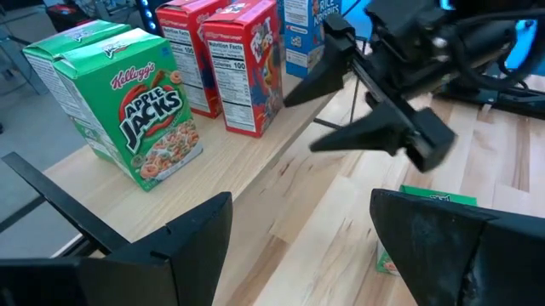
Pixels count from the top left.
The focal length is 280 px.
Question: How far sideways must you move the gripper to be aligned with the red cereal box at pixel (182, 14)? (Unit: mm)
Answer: left 97 mm

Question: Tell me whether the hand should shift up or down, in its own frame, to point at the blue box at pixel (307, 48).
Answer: up

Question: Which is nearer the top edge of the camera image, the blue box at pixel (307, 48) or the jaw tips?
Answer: the blue box at pixel (307, 48)

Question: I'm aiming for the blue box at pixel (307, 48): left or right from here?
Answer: right

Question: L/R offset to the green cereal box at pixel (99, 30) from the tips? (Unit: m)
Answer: left 0.159 m

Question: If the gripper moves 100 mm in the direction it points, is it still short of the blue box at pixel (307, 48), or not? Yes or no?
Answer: yes

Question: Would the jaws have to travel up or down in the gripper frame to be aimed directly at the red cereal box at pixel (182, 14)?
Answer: up

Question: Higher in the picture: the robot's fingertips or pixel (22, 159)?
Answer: pixel (22, 159)

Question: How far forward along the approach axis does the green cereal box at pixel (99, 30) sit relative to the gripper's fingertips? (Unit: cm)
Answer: 15.5 cm

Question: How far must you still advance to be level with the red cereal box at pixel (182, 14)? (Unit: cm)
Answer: 18.9 cm

